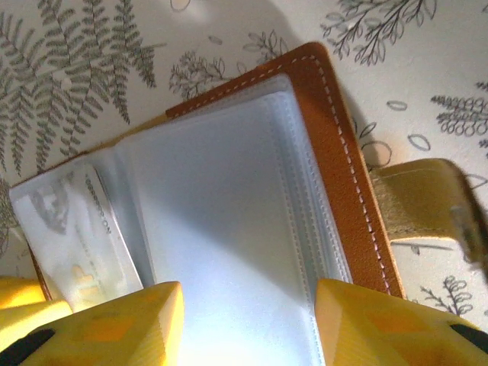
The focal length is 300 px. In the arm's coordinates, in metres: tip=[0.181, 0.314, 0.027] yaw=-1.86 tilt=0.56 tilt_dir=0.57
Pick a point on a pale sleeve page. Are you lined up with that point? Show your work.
Pale sleeve page: pixel (221, 206)
Going straight down, the gripper lands at: (262, 283)
Offset right in the image ≈ -0.013 m
Offset up in the image ≈ 0.027 m
Image right, in the arm's axes = (cos(yaw), sin(yaw)) = (cos(-1.86), sin(-1.86)) = (-0.285, -0.958)
Image up, in the arm's axes = (-sin(yaw), cos(yaw)) = (0.958, -0.285)
Move = offset right × image right + offset up × image up = -0.013 × (-0.285, -0.958) + 0.027 × (0.958, -0.285) = (0.030, 0.005) m
Target = tip + move = (0.181, 0.314) + (0.030, 0.005) = (0.211, 0.319) m
Distance to move = √(0.030² + 0.005²) = 0.030 m
Lined up (within 0.02 m)? 0.030 ≥ 0.02, so no
